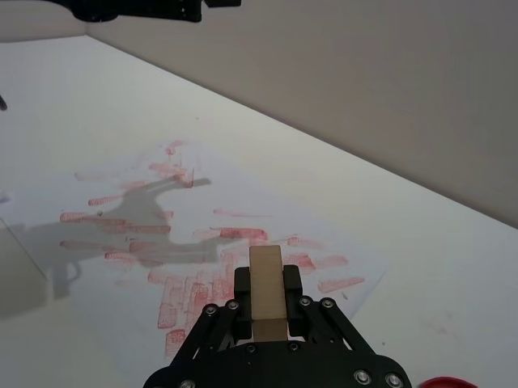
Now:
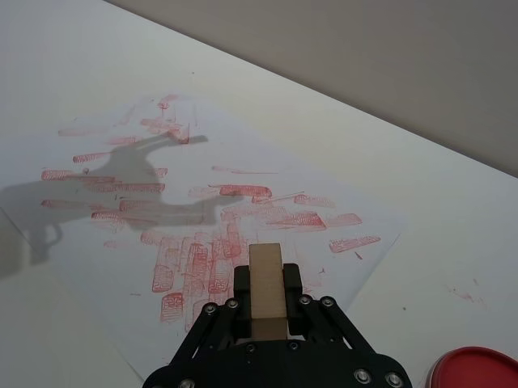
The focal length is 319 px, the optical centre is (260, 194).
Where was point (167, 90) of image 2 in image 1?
[174, 136]
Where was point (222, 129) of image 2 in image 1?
[224, 174]
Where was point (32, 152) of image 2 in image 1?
[52, 195]
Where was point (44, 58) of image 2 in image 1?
[63, 105]
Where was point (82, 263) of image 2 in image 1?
[96, 300]
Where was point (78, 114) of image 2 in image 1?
[93, 159]
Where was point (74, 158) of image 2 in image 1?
[89, 202]
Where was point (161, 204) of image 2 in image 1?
[168, 243]
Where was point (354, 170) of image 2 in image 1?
[344, 213]
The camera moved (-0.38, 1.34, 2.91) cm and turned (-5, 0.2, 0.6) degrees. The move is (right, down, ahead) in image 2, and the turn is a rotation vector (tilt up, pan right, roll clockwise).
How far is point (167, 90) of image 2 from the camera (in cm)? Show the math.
Match in image 1: (174, 136)
Lens distortion: small
Without the rotation = (174, 136) rotated by (5, -0.2, -0.6) degrees = (170, 108)
Disparity in y = 108 - 90 = 18 px
Pixels from centre = 108 - 194 = -86 px
Depth = (focal length * move down - pixels from centre * move ahead) / disparity = (319 * 1.34 - (-86) * 2.91) / 18 = (427.46 - (-250.26)) / 18 = 677.72 / 18 = 37.7 cm
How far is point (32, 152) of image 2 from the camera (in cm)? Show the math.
Match in image 1: (52, 195)
Lens distortion: small
Without the rotation = (52, 195) rotated by (5, -0.2, -0.6) degrees = (50, 169)
Disparity in x = 50 - 32 = 18 px
Pixels from centre = 50 - 260 = -210 px
Depth = (focal length * move right - pixels from centre * move ahead) / disparity = (319 * (-0.38) - (-210) * 2.91) / 18 = (-121.22 - (-611.1)) / 18 = 489.88 / 18 = 27.2 cm
